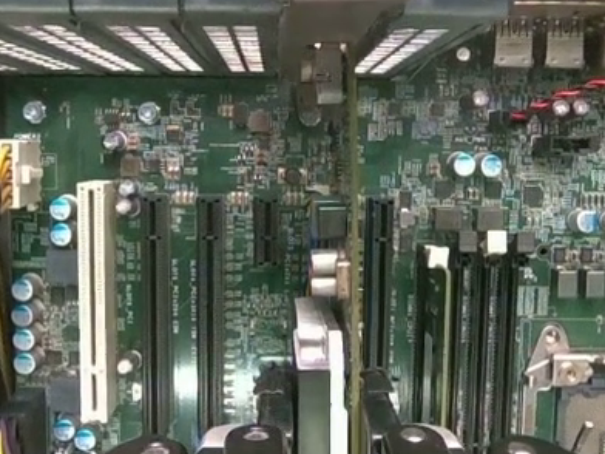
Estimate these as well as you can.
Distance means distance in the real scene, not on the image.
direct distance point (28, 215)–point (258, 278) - 0.09 m
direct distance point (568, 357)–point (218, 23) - 0.18 m
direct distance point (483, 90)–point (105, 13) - 0.15 m
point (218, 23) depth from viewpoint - 0.12 m
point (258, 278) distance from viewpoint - 0.23 m
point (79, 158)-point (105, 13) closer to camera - Point (105, 13)
